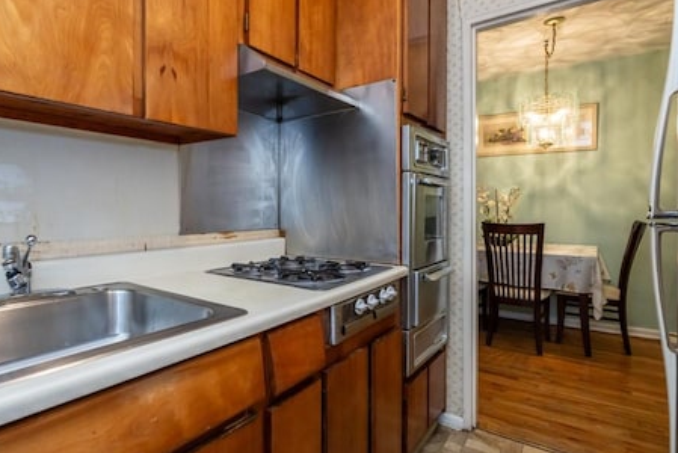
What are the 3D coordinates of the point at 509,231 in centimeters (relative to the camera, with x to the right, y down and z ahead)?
(127, 5, 331)

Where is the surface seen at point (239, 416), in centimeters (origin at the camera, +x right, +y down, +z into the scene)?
(-22, 40, 82)

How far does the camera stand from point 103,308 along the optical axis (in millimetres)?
1063

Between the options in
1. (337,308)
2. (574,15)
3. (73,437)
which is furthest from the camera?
(574,15)

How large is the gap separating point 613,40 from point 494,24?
7.18 ft

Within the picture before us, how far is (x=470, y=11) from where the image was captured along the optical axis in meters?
2.26

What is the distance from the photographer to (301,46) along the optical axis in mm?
1671

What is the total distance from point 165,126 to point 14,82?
1.38 feet

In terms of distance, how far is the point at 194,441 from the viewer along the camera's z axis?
2.31 ft

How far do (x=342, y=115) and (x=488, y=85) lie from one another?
342 centimetres

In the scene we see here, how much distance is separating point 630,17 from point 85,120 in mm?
3839

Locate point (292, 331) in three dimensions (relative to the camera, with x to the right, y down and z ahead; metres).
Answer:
(-0.12, 0.26, 0.98)

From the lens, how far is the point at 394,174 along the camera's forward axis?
1759mm

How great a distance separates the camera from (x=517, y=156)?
15.0 ft

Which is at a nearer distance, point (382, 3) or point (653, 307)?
point (382, 3)

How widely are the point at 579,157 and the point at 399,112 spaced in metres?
3.23

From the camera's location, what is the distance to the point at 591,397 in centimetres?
263

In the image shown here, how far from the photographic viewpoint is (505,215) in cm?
442

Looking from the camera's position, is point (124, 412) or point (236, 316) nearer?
point (124, 412)

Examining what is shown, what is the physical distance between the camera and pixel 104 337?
1044 millimetres

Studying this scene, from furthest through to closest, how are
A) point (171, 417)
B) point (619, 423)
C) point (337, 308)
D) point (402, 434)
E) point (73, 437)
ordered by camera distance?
1. point (619, 423)
2. point (402, 434)
3. point (337, 308)
4. point (171, 417)
5. point (73, 437)

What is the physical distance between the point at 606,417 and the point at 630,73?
317 cm

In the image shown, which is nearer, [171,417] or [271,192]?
[171,417]
